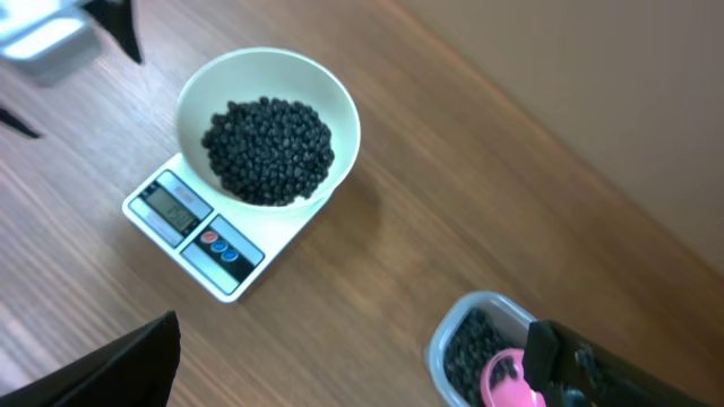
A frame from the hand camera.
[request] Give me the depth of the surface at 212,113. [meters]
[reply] 0.374 meters
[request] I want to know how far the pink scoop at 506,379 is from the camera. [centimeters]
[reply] 38.4 centimeters
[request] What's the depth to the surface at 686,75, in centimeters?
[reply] 39.1 centimeters
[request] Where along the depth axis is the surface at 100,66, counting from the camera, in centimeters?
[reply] 42.2 centimeters
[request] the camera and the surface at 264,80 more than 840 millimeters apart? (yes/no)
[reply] no
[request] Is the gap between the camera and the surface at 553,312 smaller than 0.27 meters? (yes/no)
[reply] no
